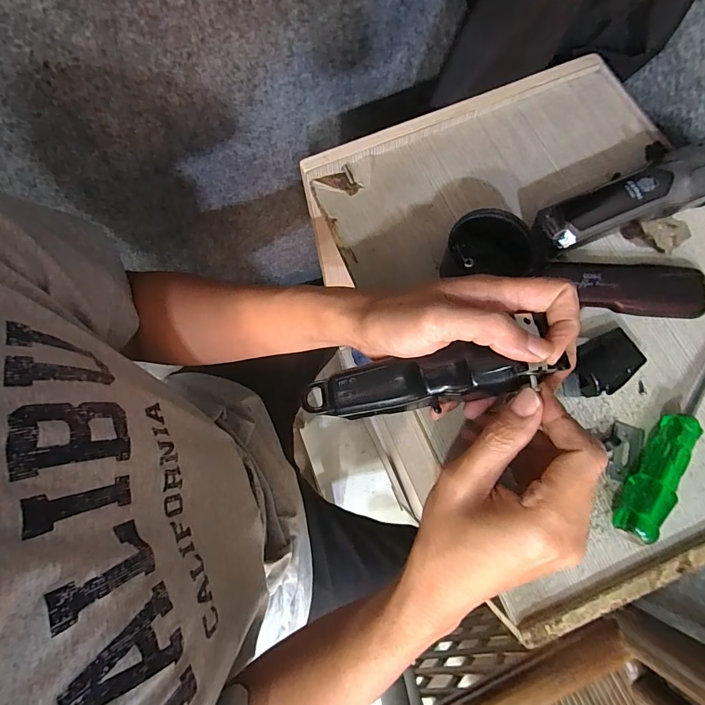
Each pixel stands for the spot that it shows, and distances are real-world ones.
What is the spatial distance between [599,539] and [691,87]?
38.4 cm

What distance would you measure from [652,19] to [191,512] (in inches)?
20.72

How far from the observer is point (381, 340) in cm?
25.2

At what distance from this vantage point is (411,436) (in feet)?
1.837

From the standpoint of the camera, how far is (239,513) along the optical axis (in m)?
0.408

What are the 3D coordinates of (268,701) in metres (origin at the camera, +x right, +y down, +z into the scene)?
(-0.063, 0.263, 0.305)

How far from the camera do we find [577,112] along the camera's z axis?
1.201ft

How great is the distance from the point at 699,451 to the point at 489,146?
0.295 m

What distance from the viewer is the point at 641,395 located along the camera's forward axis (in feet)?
0.981

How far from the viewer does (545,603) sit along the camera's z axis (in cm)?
26.5

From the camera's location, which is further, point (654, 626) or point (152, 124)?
point (654, 626)

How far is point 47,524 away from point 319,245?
0.355m

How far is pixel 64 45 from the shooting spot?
0.300 m

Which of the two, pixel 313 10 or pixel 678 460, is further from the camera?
pixel 313 10

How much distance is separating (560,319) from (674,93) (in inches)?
11.82

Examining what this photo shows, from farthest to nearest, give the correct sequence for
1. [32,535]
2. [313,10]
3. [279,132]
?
[279,132] → [313,10] → [32,535]

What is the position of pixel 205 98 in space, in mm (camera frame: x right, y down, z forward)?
(-139, -241, 383)

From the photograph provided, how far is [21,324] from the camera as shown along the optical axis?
0.770ft

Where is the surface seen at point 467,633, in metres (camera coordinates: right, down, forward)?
(0.246, 0.600, 0.861)

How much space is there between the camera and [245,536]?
400 millimetres

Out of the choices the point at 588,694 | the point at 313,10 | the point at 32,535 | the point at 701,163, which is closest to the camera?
the point at 32,535

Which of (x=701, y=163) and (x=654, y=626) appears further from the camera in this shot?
(x=654, y=626)

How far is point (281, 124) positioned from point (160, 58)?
5.34 inches
